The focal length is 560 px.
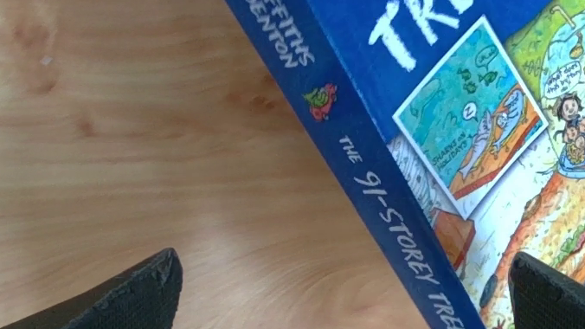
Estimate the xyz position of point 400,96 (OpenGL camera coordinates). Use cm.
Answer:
(2.6, 1.6, -13.2)

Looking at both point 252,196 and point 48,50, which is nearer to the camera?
point 48,50

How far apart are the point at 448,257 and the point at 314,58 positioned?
61 mm

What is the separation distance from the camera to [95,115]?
224mm

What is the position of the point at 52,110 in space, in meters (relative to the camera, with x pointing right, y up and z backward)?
(-0.088, 0.020, -0.217)

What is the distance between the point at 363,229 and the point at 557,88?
14.1cm

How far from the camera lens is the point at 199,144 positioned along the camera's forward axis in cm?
24.0

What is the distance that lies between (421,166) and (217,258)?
130mm

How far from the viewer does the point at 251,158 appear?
250 millimetres

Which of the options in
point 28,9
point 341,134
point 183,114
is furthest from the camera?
point 183,114

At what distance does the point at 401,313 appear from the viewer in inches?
11.14

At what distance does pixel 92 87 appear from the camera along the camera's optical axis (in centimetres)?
22.3

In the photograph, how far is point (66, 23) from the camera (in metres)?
0.220

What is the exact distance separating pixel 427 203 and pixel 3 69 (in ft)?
0.525

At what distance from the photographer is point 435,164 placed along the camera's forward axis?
0.138 meters

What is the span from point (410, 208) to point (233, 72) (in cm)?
13.0

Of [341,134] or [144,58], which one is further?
[144,58]

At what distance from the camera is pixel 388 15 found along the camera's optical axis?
128mm

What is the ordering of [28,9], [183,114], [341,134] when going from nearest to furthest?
[341,134], [28,9], [183,114]

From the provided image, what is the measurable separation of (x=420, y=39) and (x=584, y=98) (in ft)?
0.181

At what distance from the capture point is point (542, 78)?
0.146 m

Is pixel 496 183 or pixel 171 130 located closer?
pixel 496 183

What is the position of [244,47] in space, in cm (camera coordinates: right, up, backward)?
(-2.0, 5.0, -24.8)
